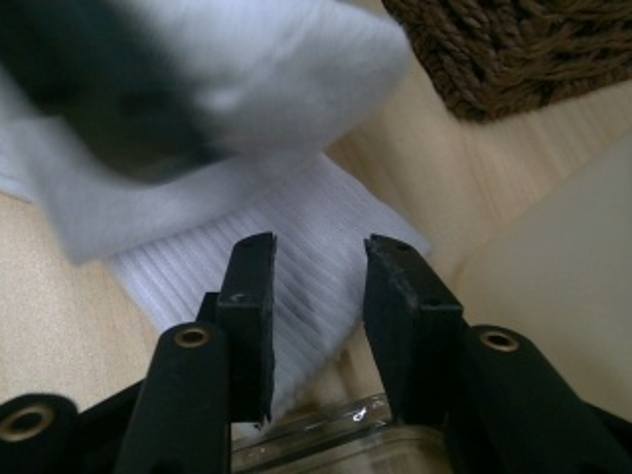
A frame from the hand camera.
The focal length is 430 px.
What's the z-distance of the ribbed cuff seen at <305, 212> from the camera?
Answer:
12.2 centimeters.
Looking at this photo, what's the depth of the spot at pixel <437, 342>?
Answer:
6.9 centimeters.
Is the spot at pixel <346, 263> at a shallower depth than the spot at pixel <210, 449>? (yes/no)
Answer:
No.
